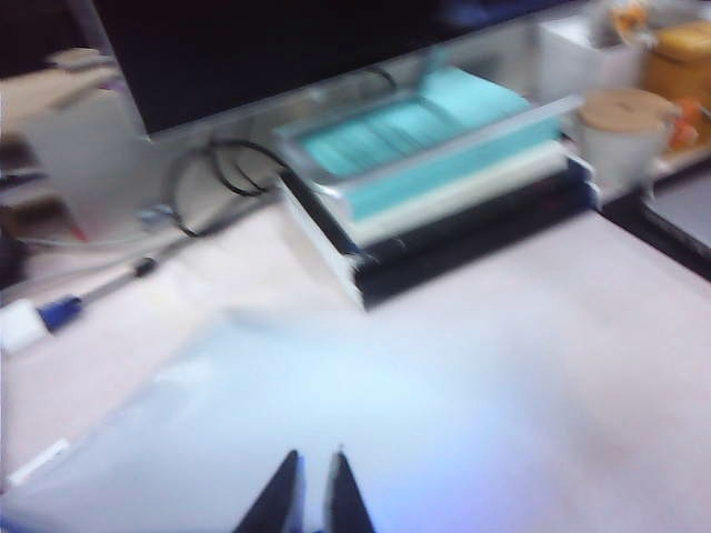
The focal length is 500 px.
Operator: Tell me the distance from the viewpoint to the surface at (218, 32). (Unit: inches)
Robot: 15.1 in.
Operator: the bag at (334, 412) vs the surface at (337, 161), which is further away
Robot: The surface at (337, 161).
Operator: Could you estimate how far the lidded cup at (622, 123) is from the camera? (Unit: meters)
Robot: 0.543 m.
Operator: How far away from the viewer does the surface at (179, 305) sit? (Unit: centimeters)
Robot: 51.8 cm.
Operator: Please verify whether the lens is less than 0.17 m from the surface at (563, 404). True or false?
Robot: False.
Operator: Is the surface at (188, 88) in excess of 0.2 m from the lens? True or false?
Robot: True.
